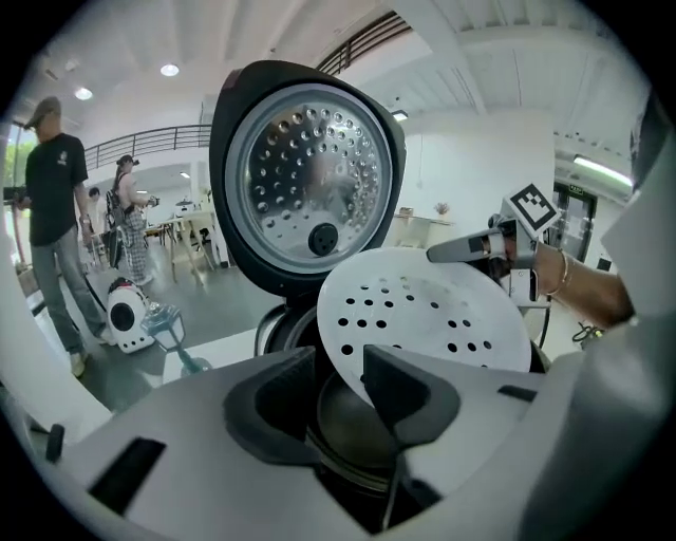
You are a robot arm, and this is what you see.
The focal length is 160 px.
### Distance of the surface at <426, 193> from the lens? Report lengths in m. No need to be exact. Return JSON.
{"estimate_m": 2.20}

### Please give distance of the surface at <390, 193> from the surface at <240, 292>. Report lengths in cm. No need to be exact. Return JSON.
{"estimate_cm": 170}

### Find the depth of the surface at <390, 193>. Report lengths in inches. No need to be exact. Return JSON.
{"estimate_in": 9}

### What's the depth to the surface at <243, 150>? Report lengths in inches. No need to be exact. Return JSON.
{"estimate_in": 4}

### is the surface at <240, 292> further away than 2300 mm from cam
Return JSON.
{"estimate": false}

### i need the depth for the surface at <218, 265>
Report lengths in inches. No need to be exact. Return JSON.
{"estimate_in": 72}

